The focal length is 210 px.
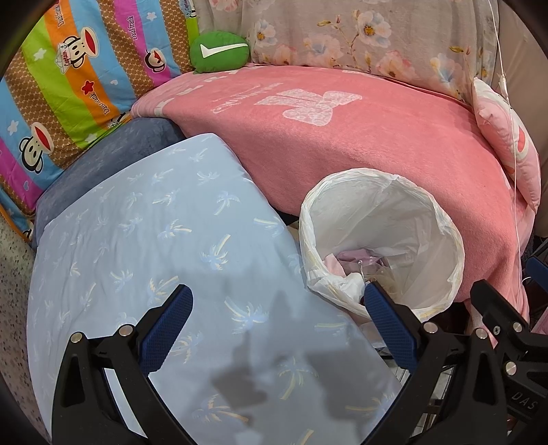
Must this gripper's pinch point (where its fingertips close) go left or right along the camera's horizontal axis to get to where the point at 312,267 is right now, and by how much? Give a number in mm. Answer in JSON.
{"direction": "right", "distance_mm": 37}

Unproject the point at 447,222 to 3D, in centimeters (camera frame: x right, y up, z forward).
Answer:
(25.9, 0.3, 24.9)

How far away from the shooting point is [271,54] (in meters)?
0.875

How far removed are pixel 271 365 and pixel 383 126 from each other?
0.474 metres

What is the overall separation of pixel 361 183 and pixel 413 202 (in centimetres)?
10.0

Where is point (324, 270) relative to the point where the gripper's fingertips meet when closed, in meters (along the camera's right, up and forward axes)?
(0.050, -0.016, 0.090)

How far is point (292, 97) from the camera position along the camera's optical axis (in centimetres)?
50.0

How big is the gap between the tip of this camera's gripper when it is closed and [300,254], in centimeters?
12.9

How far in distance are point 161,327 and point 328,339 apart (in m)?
0.173

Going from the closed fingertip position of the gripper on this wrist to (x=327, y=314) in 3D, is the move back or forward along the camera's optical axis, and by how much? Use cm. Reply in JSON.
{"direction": "forward", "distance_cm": 7.6}

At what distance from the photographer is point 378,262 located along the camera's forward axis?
1.340 ft

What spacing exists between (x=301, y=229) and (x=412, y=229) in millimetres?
229

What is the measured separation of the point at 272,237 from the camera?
0.275 metres

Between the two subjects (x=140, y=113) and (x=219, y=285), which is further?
(x=140, y=113)

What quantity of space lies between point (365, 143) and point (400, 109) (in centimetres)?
27.0

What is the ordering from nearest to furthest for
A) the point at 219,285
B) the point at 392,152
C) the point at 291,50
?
the point at 219,285, the point at 392,152, the point at 291,50

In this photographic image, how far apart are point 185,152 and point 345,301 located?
44.7 cm

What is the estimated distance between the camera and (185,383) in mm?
160

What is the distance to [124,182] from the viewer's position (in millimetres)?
392

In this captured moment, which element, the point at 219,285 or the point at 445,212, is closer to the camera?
the point at 219,285

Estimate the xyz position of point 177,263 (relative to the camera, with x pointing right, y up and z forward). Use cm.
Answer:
(-13.6, -5.3, 25.8)

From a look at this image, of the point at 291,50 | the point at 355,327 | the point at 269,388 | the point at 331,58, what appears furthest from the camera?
the point at 291,50

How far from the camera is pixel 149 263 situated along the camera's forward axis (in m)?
0.259

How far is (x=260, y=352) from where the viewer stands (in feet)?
0.611

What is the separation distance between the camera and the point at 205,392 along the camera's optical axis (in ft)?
0.511

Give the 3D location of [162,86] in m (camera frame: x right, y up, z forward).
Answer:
(-0.603, 0.714, 0.800)

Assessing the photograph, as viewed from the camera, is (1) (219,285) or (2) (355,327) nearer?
(2) (355,327)
